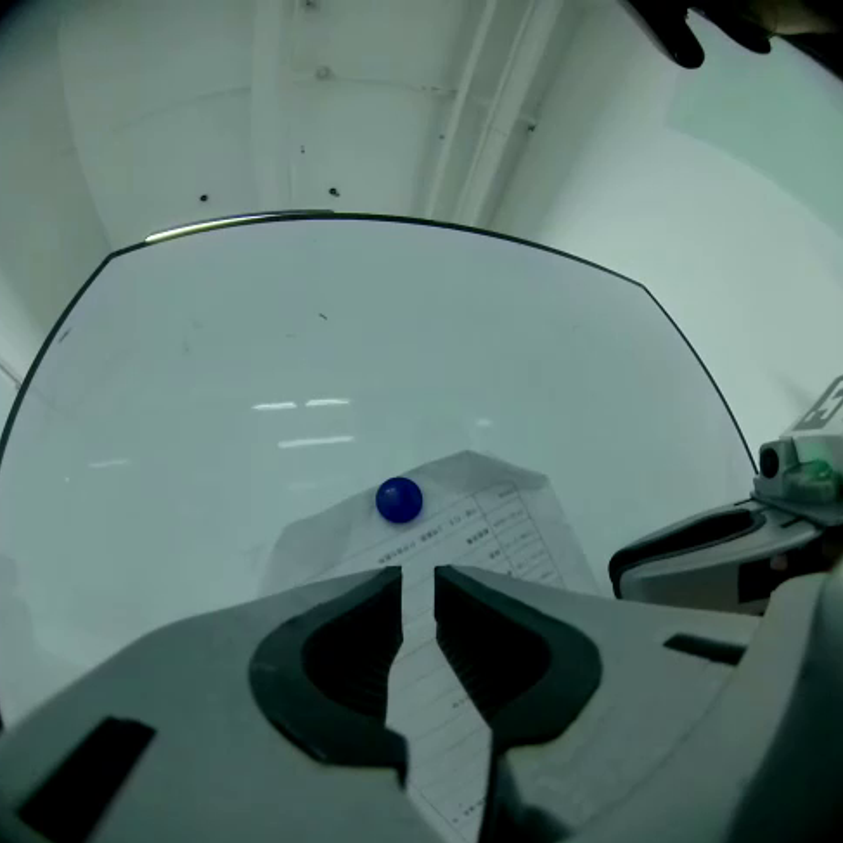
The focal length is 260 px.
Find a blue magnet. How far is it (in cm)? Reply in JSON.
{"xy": [400, 497], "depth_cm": 15.4}
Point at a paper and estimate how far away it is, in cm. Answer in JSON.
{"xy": [492, 514], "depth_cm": 17.0}
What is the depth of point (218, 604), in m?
0.11
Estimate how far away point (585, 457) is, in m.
0.21
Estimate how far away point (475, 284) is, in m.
0.29
